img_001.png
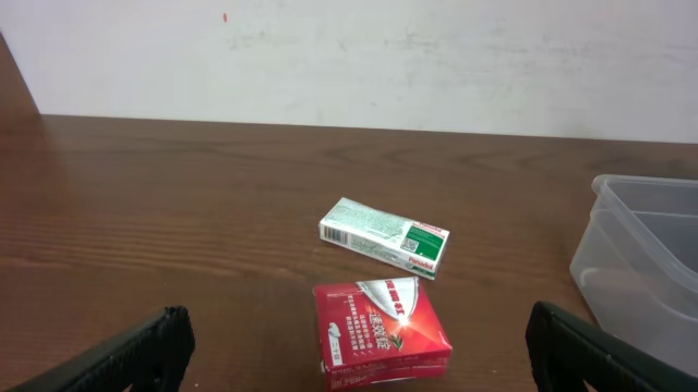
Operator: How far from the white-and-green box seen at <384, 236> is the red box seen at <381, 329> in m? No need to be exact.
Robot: Around 0.11 metres, point to point.
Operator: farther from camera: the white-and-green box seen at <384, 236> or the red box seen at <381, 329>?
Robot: I think the white-and-green box.
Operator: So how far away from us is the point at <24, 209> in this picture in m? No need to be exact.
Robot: I'd say 0.39 metres.
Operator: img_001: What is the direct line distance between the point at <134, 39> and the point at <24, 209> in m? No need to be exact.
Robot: Just about 0.29 metres.
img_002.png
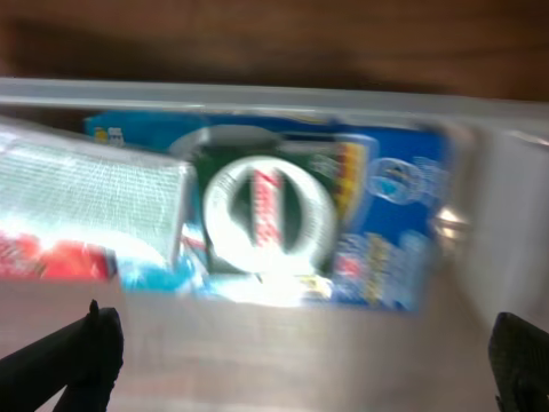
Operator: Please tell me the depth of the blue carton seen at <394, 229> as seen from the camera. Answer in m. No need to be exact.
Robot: Its depth is about 0.18 metres.
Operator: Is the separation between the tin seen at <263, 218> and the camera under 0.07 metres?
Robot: no
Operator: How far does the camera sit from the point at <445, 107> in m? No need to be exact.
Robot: It's roughly 0.19 metres from the lens.
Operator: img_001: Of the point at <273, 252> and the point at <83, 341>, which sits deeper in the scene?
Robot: The point at <273, 252> is further away.
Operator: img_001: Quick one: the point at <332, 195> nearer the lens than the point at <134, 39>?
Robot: yes
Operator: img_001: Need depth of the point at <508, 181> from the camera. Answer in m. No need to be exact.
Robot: I'd say 0.48 metres.
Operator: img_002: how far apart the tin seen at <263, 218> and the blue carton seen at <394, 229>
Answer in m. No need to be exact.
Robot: Approximately 0.07 metres.
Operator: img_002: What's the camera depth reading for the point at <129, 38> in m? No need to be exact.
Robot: 0.20 metres.
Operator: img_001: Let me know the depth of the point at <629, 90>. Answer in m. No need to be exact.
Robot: It's roughly 0.56 metres from the lens.
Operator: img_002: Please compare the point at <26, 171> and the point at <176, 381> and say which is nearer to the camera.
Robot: The point at <26, 171> is nearer.
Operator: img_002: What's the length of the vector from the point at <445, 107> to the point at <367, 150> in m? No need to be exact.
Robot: Close to 0.05 metres.
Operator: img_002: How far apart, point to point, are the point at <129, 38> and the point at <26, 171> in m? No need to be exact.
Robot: It comes to 0.08 metres.
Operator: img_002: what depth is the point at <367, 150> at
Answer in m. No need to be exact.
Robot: Depth: 0.17 metres.
